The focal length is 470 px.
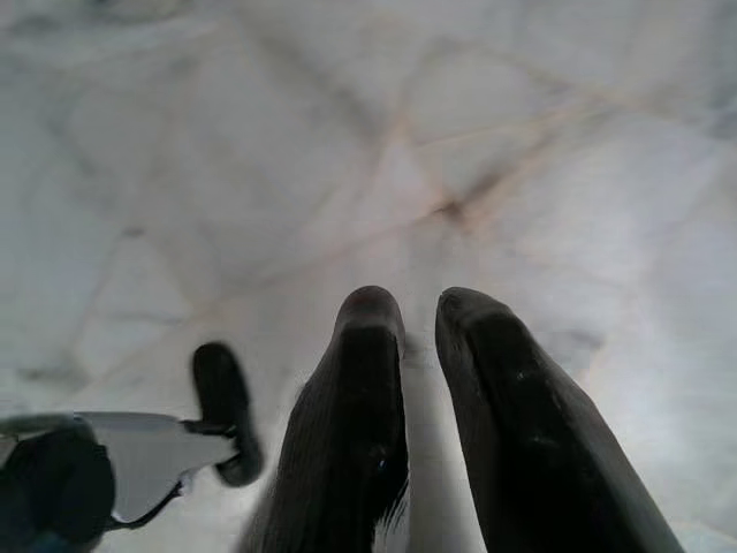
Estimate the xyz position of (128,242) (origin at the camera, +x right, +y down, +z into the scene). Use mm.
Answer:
(-365, -44, 706)

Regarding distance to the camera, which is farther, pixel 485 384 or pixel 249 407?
pixel 249 407

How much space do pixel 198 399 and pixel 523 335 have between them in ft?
1.89

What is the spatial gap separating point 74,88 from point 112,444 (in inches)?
30.86

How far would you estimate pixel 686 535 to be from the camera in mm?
597

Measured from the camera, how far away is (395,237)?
0.65 meters

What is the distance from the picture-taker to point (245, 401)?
1.922 feet

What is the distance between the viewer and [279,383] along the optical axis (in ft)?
2.13

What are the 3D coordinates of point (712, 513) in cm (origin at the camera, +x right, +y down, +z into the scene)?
(44.4, 31.1, 59.6)

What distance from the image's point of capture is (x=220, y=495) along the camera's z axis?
646mm

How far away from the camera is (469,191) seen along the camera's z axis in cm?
64.5

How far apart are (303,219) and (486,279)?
0.882 feet

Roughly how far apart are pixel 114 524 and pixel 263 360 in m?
0.33

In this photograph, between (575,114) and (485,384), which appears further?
(575,114)

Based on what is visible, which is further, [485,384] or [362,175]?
[362,175]

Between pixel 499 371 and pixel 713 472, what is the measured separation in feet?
2.40

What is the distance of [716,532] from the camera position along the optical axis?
1.949 ft

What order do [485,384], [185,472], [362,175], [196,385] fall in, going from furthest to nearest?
[362,175] > [196,385] > [185,472] > [485,384]

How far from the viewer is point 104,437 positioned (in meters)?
0.34

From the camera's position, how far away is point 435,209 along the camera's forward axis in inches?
25.42

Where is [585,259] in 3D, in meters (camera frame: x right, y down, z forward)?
(0.297, -0.016, 0.628)

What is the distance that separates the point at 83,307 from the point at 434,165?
557 millimetres

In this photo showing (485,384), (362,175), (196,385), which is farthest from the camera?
(362,175)
